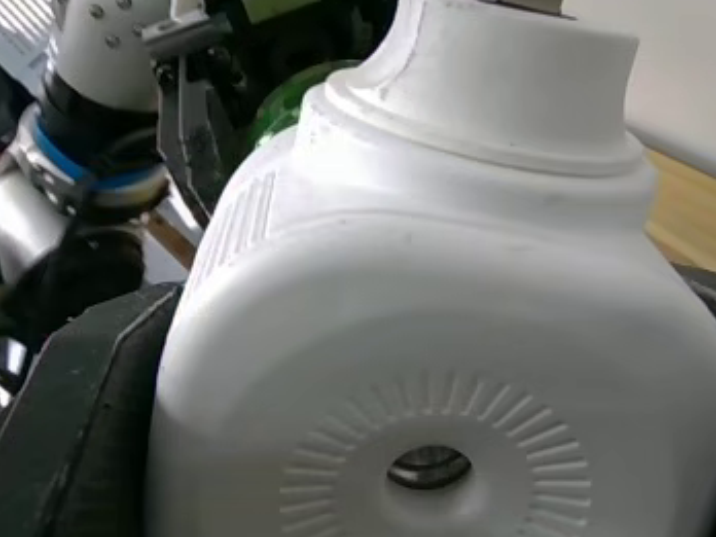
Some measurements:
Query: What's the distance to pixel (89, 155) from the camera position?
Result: About 0.328 metres
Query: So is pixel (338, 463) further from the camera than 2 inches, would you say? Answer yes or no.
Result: Yes
